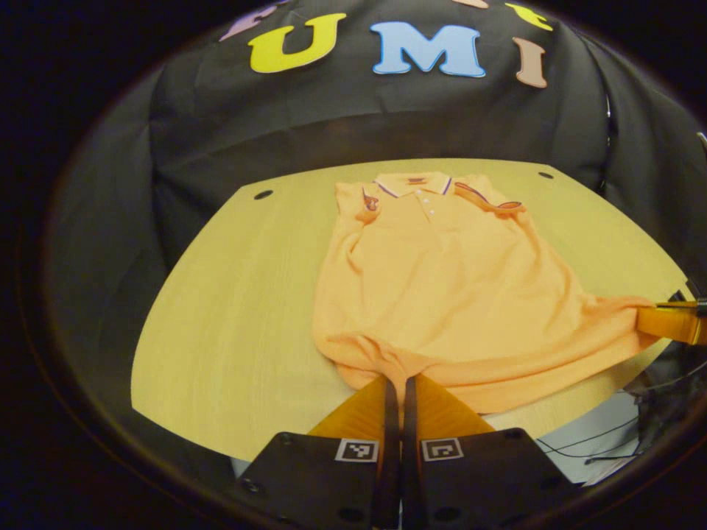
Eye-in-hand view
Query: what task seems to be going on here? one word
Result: Folding
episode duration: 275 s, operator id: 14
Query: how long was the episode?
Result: The episode lasted 275 s.
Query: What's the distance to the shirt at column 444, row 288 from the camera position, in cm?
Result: 27.2cm.
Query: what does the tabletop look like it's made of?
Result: Light wood or wood laminate
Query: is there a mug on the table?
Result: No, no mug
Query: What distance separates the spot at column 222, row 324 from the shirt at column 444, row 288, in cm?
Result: 30.9cm.
